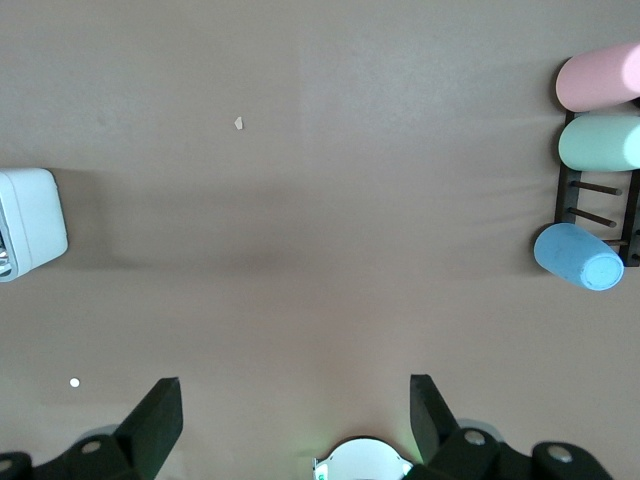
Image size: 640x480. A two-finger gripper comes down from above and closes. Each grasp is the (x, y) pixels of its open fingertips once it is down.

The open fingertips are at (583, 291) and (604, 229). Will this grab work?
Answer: Yes

